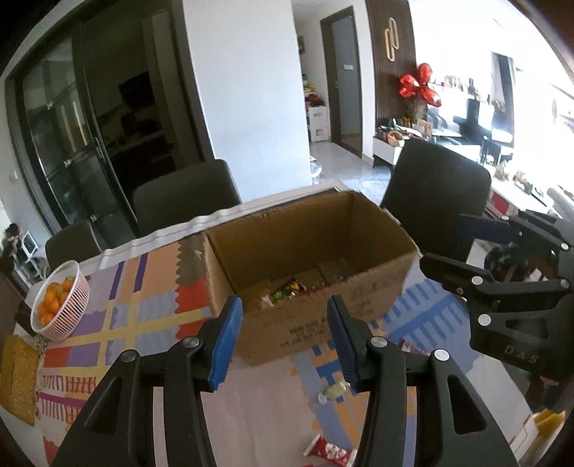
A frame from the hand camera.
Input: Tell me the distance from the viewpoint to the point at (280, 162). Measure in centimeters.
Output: 134.6 centimeters
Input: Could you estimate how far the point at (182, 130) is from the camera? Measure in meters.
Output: 1.172 meters
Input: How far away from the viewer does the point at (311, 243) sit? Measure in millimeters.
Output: 355 millimeters
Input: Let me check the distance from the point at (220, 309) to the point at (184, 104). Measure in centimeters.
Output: 132.4 centimeters
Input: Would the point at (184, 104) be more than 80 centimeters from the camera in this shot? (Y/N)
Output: Y
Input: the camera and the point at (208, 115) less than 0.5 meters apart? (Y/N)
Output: N
